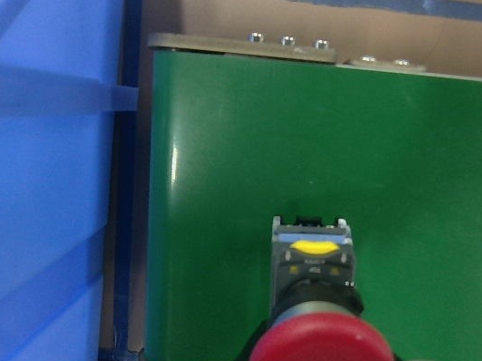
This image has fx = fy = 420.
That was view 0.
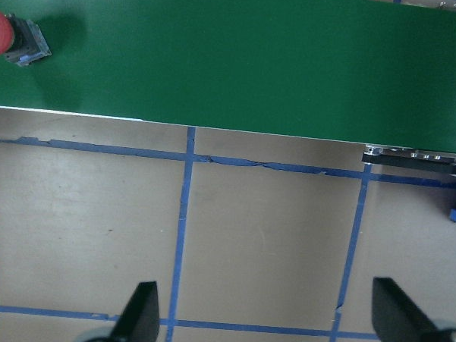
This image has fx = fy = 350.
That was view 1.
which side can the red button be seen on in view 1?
left
